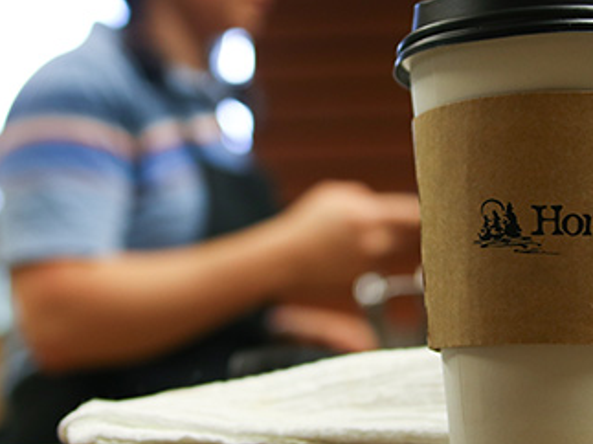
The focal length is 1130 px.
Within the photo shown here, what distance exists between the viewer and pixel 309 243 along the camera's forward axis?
1301 mm

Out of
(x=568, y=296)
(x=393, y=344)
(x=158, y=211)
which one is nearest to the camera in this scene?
(x=568, y=296)

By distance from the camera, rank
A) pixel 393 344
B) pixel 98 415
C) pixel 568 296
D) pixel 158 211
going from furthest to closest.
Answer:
pixel 158 211, pixel 393 344, pixel 98 415, pixel 568 296

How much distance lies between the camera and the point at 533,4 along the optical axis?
39 cm

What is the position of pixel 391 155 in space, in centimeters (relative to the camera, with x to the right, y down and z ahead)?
(23, -16, 265)

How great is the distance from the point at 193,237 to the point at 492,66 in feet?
3.24

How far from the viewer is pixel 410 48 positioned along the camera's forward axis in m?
0.43

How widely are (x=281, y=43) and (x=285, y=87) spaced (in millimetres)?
118

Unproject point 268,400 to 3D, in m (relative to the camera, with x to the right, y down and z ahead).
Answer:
(-0.01, 0.08, 0.51)

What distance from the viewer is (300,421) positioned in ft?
1.52

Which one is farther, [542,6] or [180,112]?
[180,112]

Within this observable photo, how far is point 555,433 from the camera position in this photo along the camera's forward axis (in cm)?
39

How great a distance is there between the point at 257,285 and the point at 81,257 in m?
0.20

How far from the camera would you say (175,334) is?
1301mm

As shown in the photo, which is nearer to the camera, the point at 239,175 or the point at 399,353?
the point at 399,353

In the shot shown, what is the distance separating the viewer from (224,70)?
2799mm

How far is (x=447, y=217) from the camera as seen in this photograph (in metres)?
0.41

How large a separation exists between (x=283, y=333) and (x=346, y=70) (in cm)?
140

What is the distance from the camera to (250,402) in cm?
51

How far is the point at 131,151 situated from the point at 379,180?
1.38 meters

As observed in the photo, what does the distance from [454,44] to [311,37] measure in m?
2.41

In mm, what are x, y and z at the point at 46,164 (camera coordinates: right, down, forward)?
(-276, -64, 1261)

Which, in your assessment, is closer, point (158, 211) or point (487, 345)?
point (487, 345)
